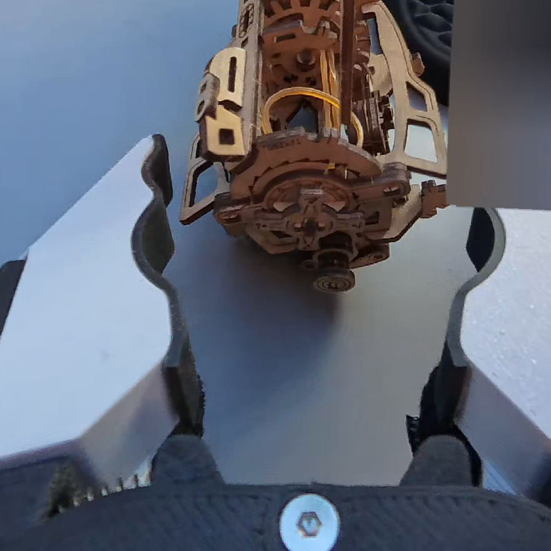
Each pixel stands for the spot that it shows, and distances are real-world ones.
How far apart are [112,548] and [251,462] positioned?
0.344 feet

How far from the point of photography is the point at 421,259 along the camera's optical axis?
0.192 metres

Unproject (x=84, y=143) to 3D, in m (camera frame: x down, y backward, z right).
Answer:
(-0.052, -0.189, -0.070)

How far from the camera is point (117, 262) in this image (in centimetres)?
9.2

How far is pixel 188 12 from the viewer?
0.224m

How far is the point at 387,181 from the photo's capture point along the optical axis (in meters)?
0.121

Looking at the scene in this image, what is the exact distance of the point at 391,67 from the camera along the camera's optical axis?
5.59 inches

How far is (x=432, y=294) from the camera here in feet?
0.614

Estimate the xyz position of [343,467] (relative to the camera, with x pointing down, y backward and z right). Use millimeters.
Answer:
(53, -161, 21)

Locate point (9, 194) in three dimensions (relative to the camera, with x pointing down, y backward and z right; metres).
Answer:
(-0.030, -0.177, -0.089)

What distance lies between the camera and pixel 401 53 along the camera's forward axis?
0.143 metres

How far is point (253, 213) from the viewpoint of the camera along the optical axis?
0.135 m

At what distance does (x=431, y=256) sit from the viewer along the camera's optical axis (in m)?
0.193
